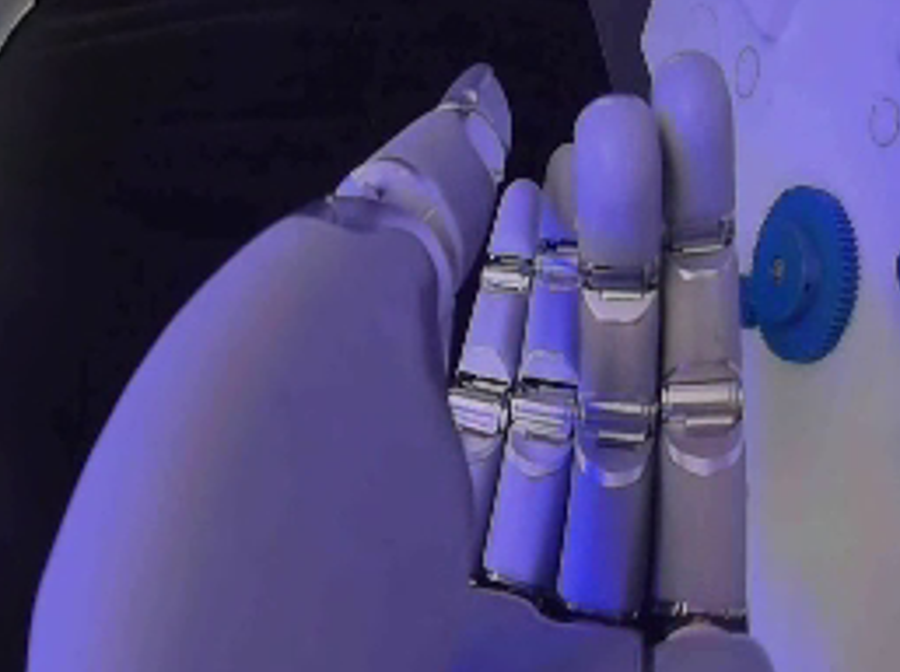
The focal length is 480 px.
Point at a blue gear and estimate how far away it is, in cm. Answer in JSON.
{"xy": [803, 281], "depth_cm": 14.2}
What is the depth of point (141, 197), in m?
0.867
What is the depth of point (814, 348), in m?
0.144
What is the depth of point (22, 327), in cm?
78.1
